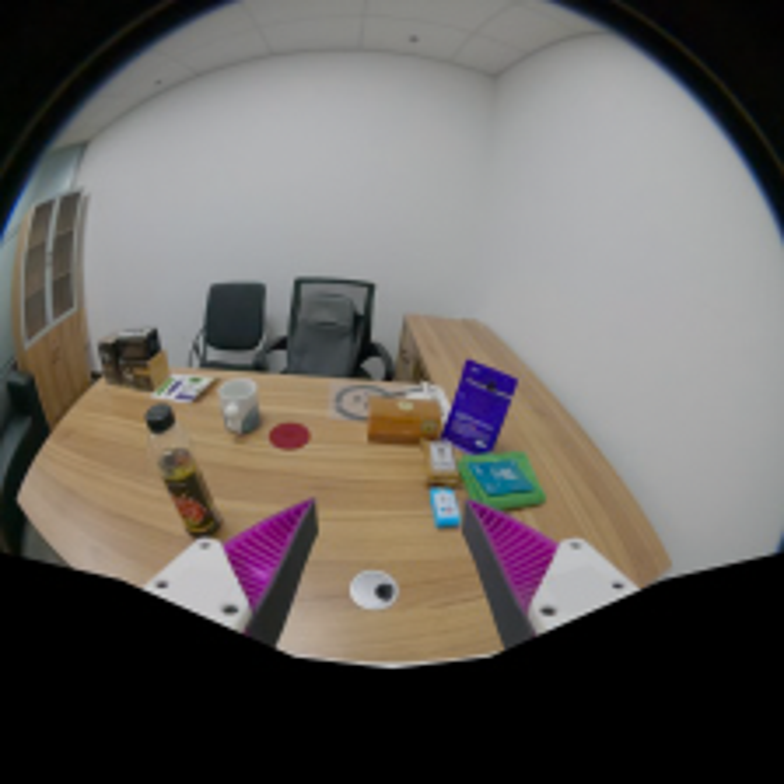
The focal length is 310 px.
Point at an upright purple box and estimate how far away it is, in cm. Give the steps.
Pixel: (481, 411)
Edge pixels: (452, 400), (501, 417)
Span in pixels = √((501 - 452)² + (417 - 400)²) = 52 px
Real span ≈ 11.6 cm
Depth = focal length · real span / span in pixels = 310 · 11.6 / 52 = 69.2 cm
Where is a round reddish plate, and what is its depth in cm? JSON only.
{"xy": [299, 439], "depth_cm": 63.0}
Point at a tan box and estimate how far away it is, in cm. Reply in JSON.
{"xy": [404, 414], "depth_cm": 63.3}
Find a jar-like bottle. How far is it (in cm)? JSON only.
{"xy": [183, 491], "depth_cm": 32.2}
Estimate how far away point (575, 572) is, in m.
0.071
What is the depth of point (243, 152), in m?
1.247
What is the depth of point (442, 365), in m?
1.071
